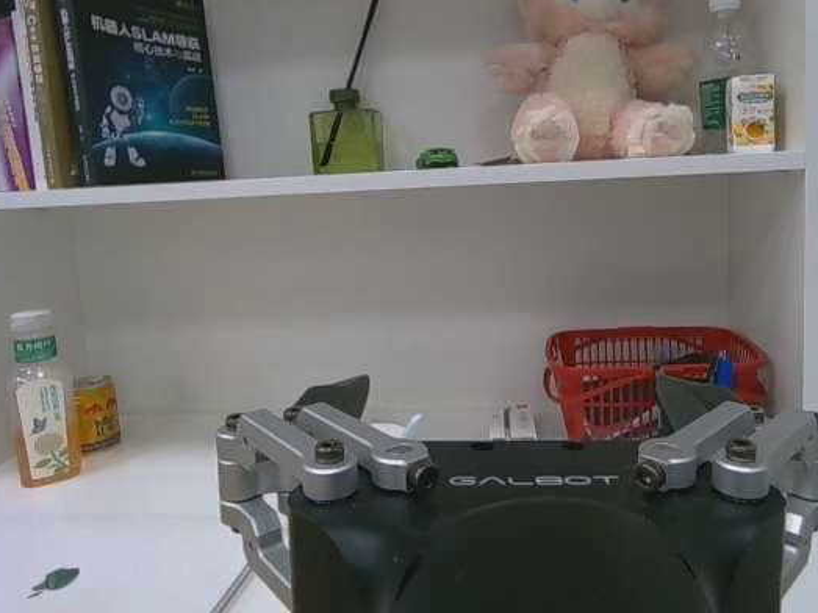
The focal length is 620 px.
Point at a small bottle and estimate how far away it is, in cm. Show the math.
Position in the image: (47, 433)
Edge pixels: (29, 310), (53, 482)
Span in pixels = √((53 − 29)² + (482 − 310)²) = 174 px
True span ≈ 20.9 cm
Depth = focal length × true span / span in pixels = 620 × 20.9 / 174 = 74.5 cm
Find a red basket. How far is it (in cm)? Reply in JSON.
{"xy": [599, 369], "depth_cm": 67.8}
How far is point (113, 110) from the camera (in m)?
0.733
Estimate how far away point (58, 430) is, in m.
0.725
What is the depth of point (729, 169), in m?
0.601
